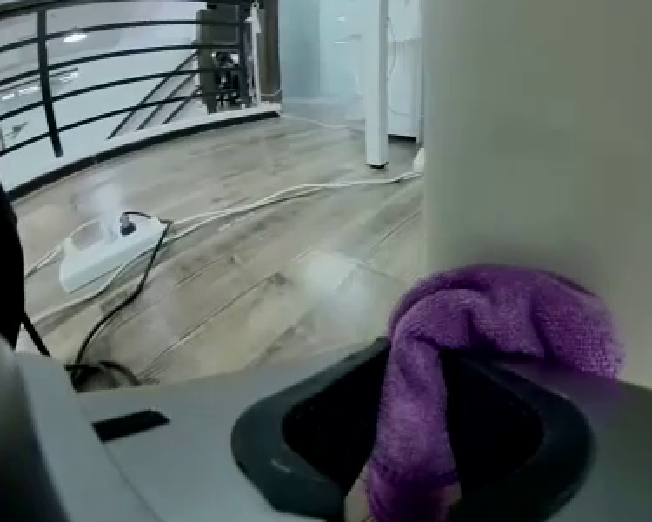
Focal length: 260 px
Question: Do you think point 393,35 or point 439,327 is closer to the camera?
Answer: Point 439,327

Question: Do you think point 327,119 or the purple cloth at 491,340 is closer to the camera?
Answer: The purple cloth at 491,340

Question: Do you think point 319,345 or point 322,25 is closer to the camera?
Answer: Point 319,345

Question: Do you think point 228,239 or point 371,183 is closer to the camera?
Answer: Point 228,239

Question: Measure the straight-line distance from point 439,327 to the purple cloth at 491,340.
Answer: 20 mm

